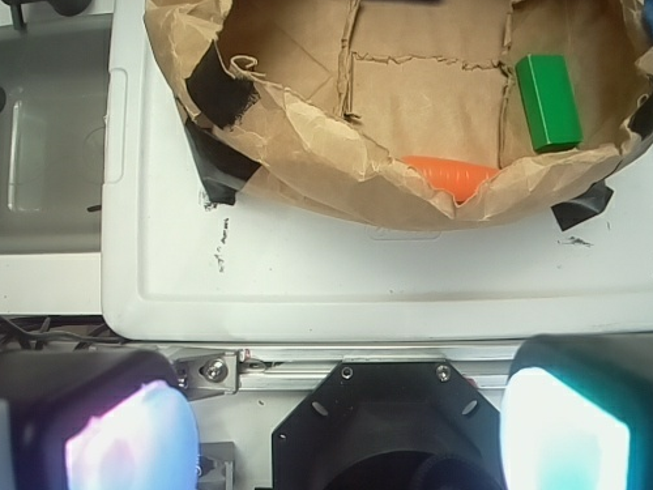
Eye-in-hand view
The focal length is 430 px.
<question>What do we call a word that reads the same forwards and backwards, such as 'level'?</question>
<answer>It is called a palindrome.</answer>
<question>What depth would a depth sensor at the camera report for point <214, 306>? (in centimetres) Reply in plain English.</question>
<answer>The distance between the lens and point <214, 306> is 28.3 centimetres.</answer>
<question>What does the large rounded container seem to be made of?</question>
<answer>It seems to be made of crumpled brown paper.</answer>
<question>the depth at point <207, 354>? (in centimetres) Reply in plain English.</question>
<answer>The distance between the lens and point <207, 354> is 28.2 centimetres.</answer>
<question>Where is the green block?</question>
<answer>In the brown paper container</answer>
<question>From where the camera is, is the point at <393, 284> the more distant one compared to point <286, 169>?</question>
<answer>Yes</answer>
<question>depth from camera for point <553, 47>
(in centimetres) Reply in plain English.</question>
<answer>The camera sees point <553, 47> at a depth of 27.6 centimetres.</answer>
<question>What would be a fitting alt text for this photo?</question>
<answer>A robot gripper faces a brown paper container holding an orange carrot-like object and a green block on a white surface.</answer>
